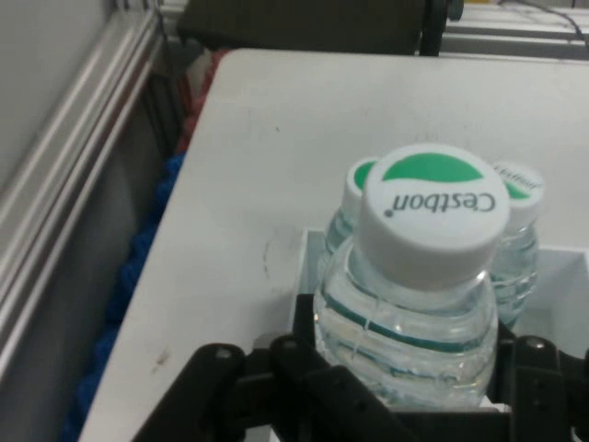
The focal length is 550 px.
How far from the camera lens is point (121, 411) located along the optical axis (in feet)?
1.35

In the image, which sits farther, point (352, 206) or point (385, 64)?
point (385, 64)

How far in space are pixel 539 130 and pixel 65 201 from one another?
1.682 feet

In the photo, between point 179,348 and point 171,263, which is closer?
point 179,348

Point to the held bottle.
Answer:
(414,305)

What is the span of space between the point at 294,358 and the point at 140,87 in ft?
2.42

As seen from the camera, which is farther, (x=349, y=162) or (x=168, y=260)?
(x=349, y=162)

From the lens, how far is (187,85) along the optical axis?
3.359 ft

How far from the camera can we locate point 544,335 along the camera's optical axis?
42.7 centimetres

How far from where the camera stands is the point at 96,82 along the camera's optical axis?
72.3cm

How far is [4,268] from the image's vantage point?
54.5cm

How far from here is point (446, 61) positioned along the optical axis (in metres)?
0.66

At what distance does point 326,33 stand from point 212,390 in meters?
0.75

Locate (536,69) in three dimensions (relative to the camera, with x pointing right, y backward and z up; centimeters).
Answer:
(27.3, -63.6, 17.1)

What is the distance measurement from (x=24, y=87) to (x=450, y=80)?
478 millimetres

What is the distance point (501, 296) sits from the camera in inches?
12.18

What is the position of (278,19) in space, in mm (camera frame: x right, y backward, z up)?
(-25, -834, 299)

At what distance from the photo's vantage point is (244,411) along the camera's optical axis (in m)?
0.13
